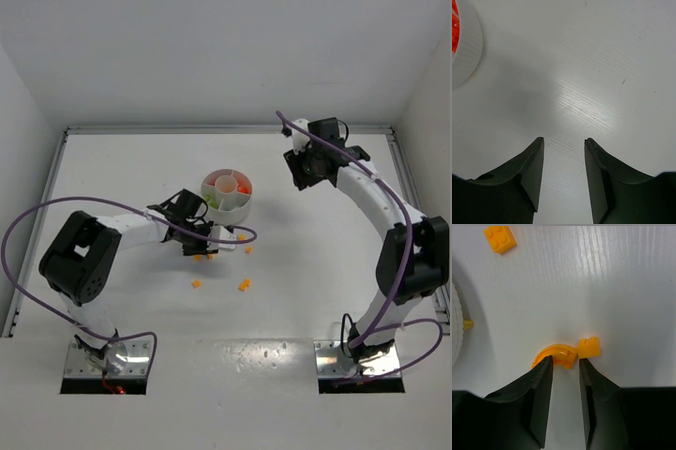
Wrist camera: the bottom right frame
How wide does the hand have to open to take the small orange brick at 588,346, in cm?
About 1.8 centimetres across.
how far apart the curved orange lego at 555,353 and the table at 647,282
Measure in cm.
Around 8.6 centimetres.
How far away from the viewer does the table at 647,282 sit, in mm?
About 126 millimetres from the camera.
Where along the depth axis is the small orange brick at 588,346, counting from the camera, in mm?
Depth: 137 millimetres.
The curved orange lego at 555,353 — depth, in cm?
Close to 14.8 centimetres.
